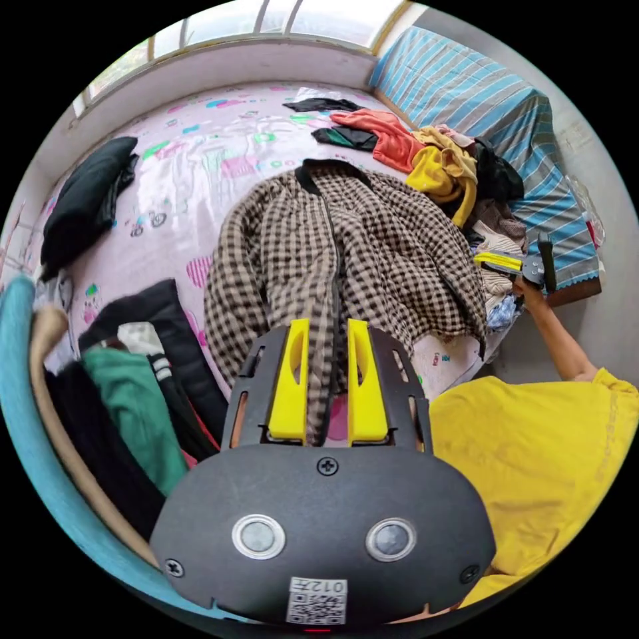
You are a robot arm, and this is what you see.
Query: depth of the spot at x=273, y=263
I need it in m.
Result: around 0.341 m
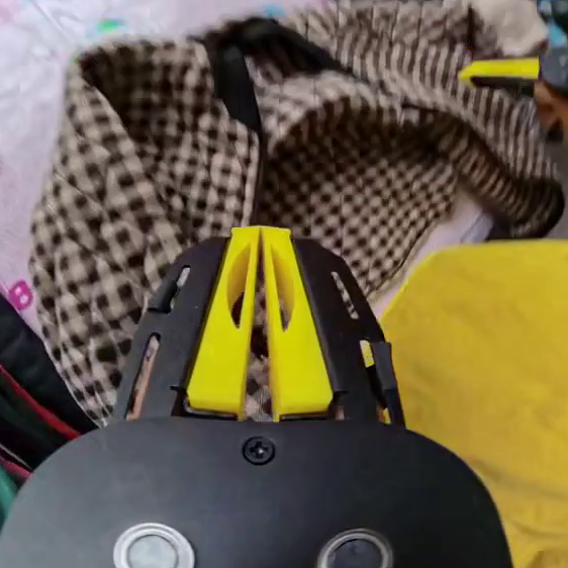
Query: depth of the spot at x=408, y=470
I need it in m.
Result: around 0.051 m
